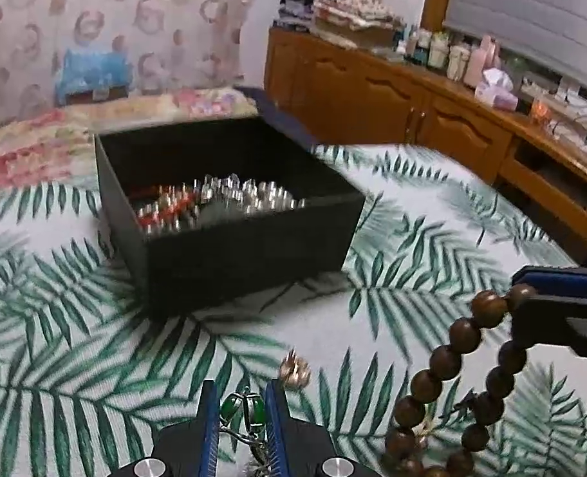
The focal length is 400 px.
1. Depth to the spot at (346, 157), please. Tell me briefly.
Approximately 405 mm.
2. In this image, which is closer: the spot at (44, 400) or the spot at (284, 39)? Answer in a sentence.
The spot at (44, 400) is closest.
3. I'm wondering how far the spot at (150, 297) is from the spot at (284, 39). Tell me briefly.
About 2163 mm.
